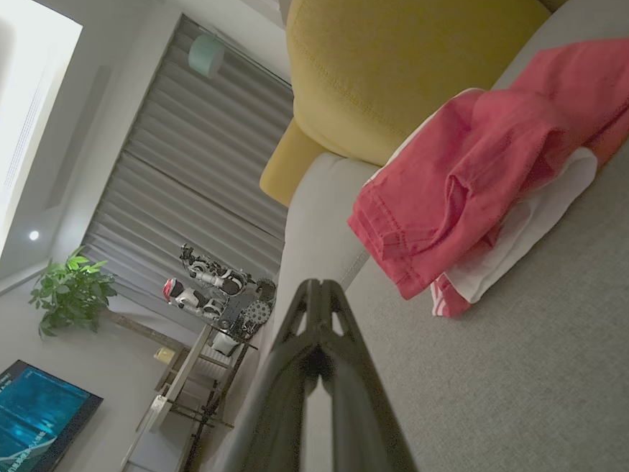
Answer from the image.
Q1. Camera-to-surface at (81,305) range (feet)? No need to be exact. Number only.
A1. 11

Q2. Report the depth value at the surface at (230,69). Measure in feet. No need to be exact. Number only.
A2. 12

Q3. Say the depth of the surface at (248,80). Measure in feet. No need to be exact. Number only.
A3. 12

